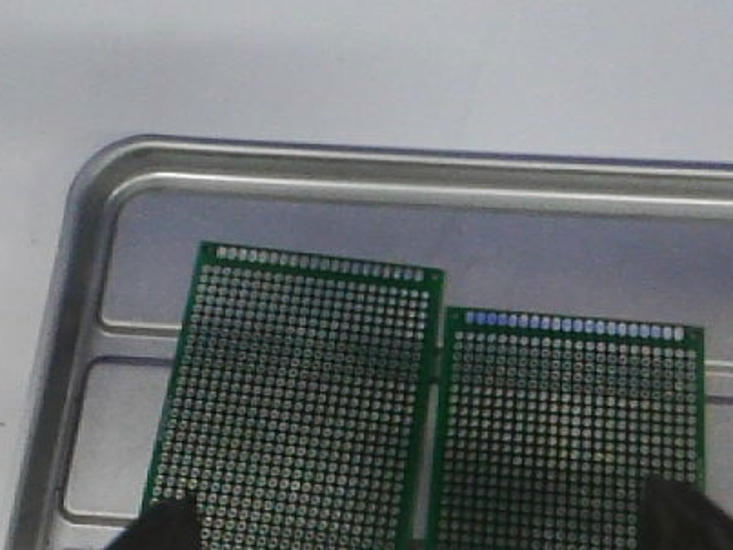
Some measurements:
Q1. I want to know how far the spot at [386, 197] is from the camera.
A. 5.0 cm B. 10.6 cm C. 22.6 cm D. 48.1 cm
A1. C

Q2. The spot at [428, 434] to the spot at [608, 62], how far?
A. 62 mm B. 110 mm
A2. B

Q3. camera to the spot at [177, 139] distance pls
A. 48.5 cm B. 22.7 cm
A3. B

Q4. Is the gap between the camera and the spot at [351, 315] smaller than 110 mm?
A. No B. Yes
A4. A

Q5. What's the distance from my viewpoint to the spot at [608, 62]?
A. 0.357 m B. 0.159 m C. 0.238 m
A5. C

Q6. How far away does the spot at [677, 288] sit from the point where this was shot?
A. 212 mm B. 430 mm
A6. A

